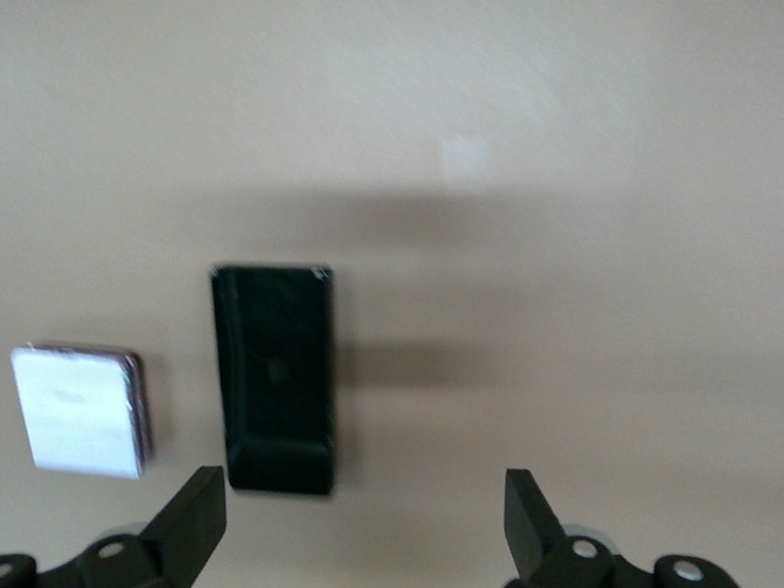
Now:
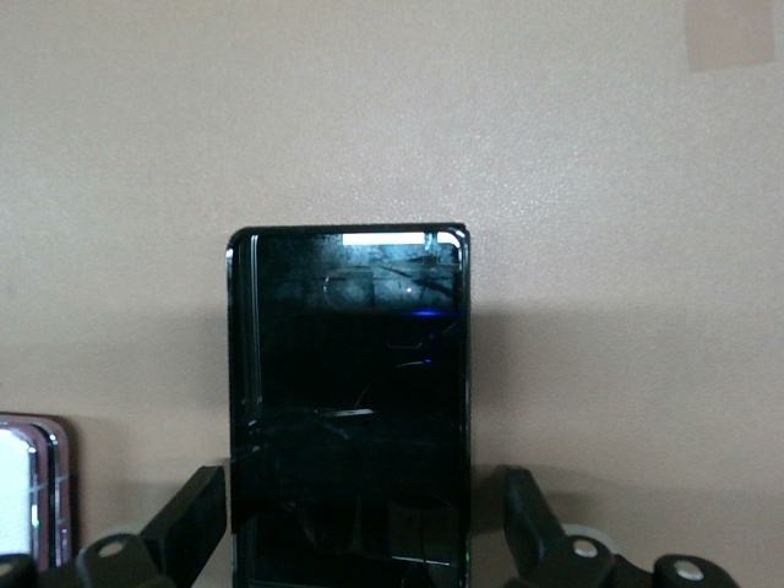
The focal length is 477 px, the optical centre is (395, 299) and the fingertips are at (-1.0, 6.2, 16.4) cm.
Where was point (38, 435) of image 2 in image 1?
[122, 359]
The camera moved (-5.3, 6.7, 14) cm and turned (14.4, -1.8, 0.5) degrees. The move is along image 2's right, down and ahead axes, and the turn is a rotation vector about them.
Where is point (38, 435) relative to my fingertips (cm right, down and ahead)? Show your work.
Match in image 1: (122, 359)
Lens distortion: small
Without the rotation = (122, 359) rotated by (-14.4, 1.8, -0.5) degrees = (125, 488)
Shift in x = 125 - 38 = 87 px
Pixels from centre = 125 - 395 = -270 px
Depth = (focal length * move right - pixels from centre * move ahead) / shift = (477 * (-5.3) - (-270) * 14) / 87 = (-2528.1 - (-3780)) / 87 = 1251.9 / 87 = 14.4 cm
Right of the camera ≈ -10.9 cm
Down from the camera ≈ 4.2 cm
From the fingertips = (right, down, depth) - fingertips = (-10.9, 4.2, 14.4) - (-1.0, 6.2, 16.4) = (-9.9, -2.0, -2.0) cm
Between the fingers? no
